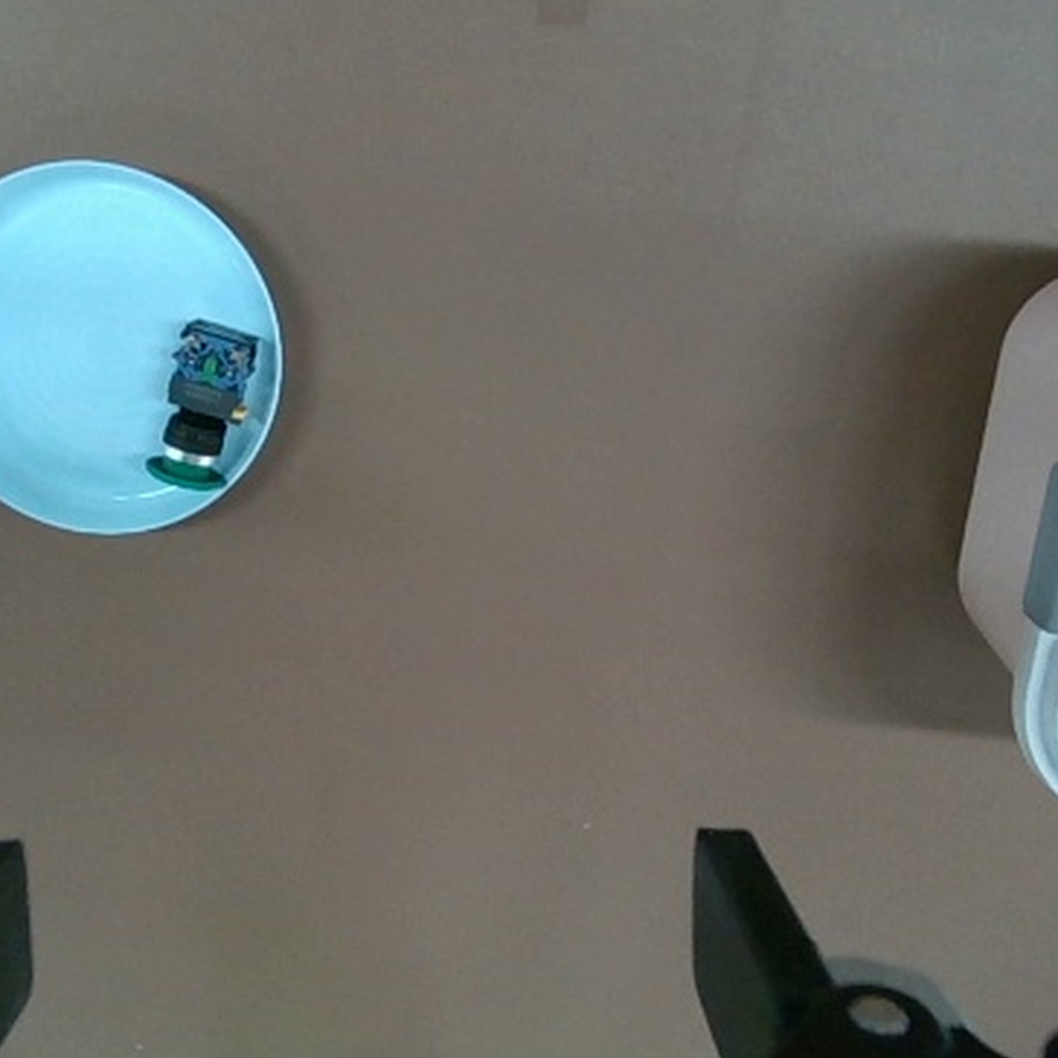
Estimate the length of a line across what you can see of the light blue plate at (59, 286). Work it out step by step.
Real size ≈ 18.1 cm
Edge pixels: (94, 164), (94, 530)
Size in the image = 530 − 164 = 366 px
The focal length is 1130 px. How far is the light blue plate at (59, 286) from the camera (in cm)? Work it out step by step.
Distance from the camera = focal length × real size / size in the image = 1130 × 18.1 / 366 = 55.9 cm
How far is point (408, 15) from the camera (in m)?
0.521
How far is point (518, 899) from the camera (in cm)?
63.0
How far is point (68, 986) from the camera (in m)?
0.655
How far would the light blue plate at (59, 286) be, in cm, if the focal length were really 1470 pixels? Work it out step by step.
Distance from the camera = focal length × real size / size in the image = 1470 × 18.1 / 366 = 72.7 cm
